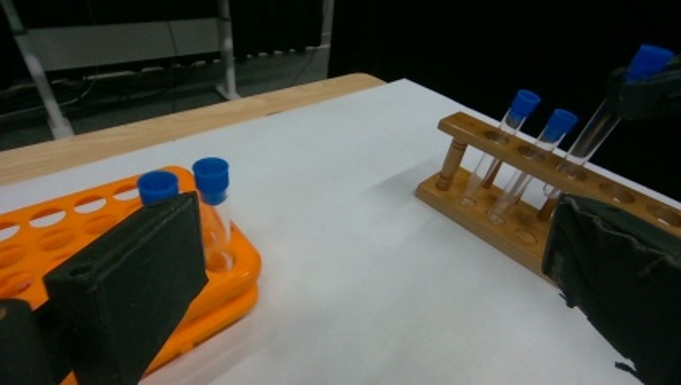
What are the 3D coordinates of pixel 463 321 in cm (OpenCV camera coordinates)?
(8.8, 9.1, 24.5)

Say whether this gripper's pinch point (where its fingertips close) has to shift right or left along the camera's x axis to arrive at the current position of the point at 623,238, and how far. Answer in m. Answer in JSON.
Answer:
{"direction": "right", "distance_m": 0.043}

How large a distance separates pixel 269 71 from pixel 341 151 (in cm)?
197.7

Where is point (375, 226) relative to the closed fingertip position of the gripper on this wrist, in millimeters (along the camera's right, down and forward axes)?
(21, 24, 197)

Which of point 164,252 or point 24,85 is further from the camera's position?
point 24,85

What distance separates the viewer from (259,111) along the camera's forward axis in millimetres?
494

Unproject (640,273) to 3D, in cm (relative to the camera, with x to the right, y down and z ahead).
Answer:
(5.4, 1.5, 6.2)

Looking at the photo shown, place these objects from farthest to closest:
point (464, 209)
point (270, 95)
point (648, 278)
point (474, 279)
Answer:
point (270, 95) > point (464, 209) > point (474, 279) > point (648, 278)

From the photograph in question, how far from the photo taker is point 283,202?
319 mm

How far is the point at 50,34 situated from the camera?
1254 millimetres

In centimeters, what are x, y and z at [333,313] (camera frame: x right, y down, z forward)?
(-0.4, 8.2, 23.7)

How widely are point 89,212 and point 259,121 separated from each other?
0.805 ft

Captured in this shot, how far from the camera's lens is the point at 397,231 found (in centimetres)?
30.8

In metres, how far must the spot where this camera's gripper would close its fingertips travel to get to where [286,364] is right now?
0.140

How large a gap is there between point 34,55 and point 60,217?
143.2cm

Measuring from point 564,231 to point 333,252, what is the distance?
0.700ft

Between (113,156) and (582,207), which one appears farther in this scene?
(113,156)

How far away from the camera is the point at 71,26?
51.34 inches

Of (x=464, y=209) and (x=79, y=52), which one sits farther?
(x=79, y=52)

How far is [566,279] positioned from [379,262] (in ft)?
0.672

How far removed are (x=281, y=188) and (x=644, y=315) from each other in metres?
0.296

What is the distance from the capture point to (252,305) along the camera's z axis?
21.7cm

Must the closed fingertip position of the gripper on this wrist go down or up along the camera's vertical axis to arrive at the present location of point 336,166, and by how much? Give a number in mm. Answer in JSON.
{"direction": "up", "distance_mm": 35}

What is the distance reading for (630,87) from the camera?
0.671 feet

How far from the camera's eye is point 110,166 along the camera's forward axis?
1.077 feet

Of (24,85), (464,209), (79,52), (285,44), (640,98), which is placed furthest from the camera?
(285,44)

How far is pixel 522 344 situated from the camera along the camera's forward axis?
23.6 centimetres
